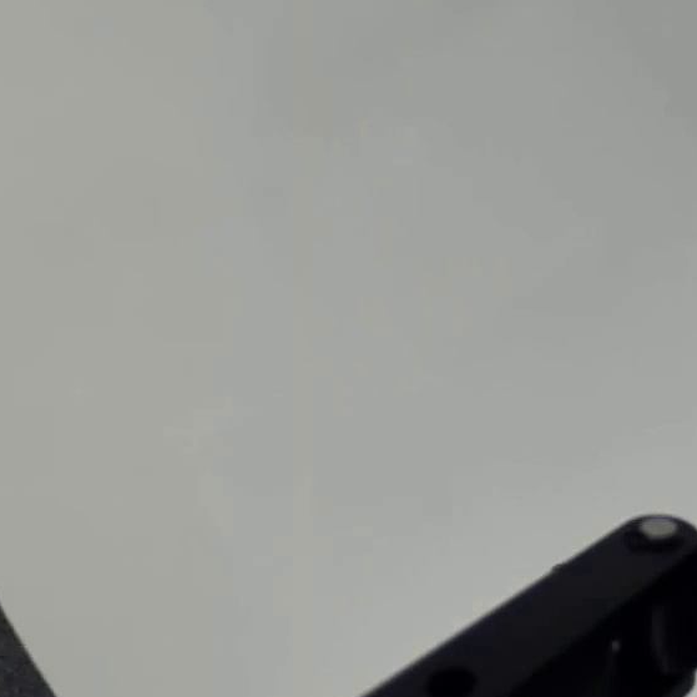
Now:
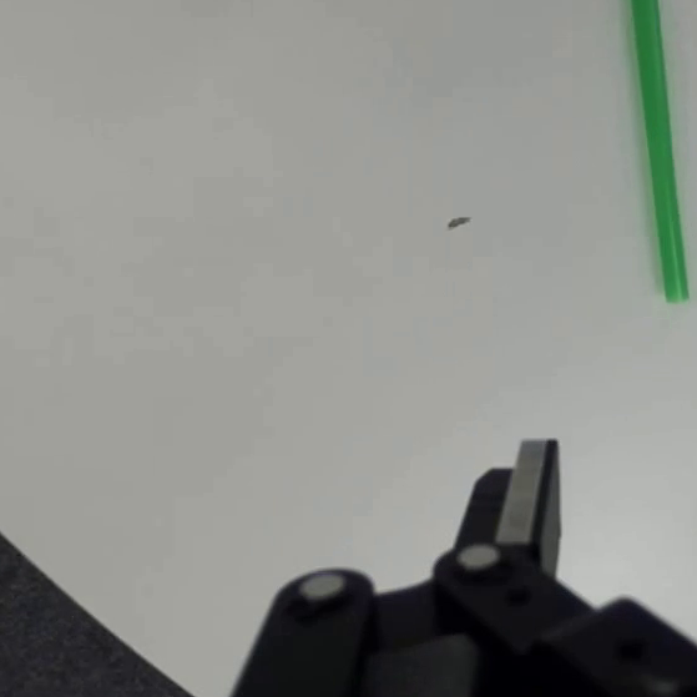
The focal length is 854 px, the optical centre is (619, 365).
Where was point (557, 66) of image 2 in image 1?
[657, 460]
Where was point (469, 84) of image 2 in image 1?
[585, 468]
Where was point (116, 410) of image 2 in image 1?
[247, 691]
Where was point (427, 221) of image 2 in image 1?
[536, 563]
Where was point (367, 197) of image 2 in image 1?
[489, 543]
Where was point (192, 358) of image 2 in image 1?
[321, 654]
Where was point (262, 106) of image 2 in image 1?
[416, 473]
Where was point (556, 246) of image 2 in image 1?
hidden
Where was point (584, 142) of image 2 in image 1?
[671, 514]
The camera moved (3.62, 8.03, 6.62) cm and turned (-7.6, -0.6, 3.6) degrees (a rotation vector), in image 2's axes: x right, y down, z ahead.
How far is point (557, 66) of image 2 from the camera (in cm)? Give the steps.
Match in image 1: (657, 460)
Lens distortion: small
Corrected for the turn = (657, 460) rotated by (7.6, 0.6, -3.6) degrees = (668, 344)
Shift in y = 344 - 66 = 278 px
Pixels from centre = 344 - 365 = -21 px
Depth = (focal length × move down - pixels from centre × move ahead) / shift = (854 × 8.03 - (-21) × 6.62) / 278 = (6857.62 - (-139.02)) / 278 = 6996.64 / 278 = 25.2 cm
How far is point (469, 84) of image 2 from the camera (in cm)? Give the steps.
Match in image 1: (585, 468)
Lens distortion: small
Corrected for the turn = (585, 468) rotated by (7.6, 0.6, -3.6) degrees = (597, 356)
Shift in y = 356 - 84 = 272 px
Pixels from centre = 356 - 365 = -9 px
Depth = (focal length × move down - pixels from centre × move ahead) / shift = (854 × 8.03 - (-9) × 6.62) / 272 = (6857.62 - (-59.58)) / 272 = 6917.2 / 272 = 25.4 cm
